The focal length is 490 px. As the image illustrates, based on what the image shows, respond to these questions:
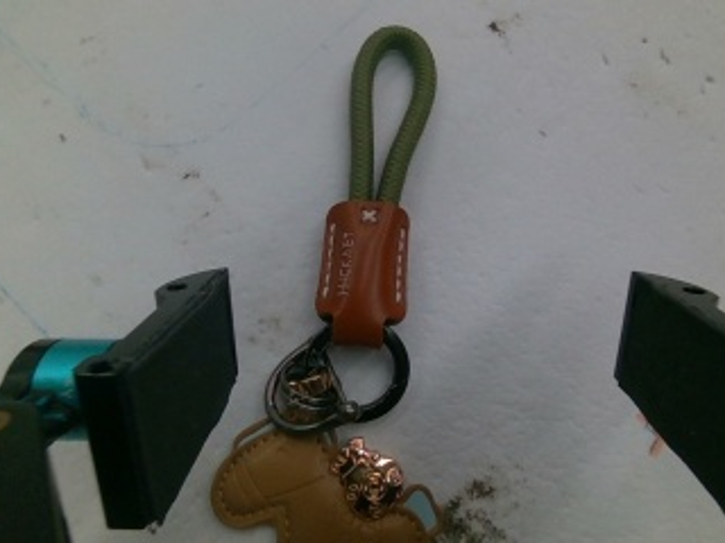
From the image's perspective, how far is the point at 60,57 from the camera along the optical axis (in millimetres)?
167

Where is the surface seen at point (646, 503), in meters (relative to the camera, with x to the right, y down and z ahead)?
(0.073, 0.060, 0.123)

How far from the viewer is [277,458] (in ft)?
0.403

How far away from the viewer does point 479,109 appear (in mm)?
159

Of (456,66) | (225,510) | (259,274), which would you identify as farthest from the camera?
(456,66)

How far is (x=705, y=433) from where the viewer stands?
75mm

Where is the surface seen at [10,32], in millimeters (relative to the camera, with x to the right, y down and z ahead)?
(-121, -82, 170)

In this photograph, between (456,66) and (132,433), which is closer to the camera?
(132,433)

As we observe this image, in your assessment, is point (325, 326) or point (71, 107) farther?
point (71, 107)

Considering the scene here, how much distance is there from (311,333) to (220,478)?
0.141ft

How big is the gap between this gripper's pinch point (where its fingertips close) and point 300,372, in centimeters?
4.0

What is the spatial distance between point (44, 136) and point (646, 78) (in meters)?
0.199

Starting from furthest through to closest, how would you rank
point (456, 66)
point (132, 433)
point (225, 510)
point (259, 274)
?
point (456, 66) → point (259, 274) → point (225, 510) → point (132, 433)

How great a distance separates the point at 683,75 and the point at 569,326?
0.327 ft

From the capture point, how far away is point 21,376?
0.246 ft

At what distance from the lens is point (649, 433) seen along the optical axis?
12.8 cm

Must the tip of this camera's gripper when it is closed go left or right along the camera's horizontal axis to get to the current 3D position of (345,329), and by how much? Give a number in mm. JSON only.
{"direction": "left", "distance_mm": 18}

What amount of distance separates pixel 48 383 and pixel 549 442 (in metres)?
0.114

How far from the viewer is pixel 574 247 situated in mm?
144

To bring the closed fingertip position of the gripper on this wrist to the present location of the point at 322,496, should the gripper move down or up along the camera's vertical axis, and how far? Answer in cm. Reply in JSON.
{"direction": "down", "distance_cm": 4.9}

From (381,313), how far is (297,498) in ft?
0.164

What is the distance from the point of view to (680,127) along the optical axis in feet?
0.512

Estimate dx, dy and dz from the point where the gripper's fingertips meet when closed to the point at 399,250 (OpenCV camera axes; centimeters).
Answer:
(-0.4, -1.2, 2.1)

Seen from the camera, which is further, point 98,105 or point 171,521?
point 98,105

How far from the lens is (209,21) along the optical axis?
0.171 m

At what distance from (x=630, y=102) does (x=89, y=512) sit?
0.636 ft

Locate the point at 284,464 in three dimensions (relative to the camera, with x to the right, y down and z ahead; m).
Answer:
(-0.019, 0.048, 0.122)
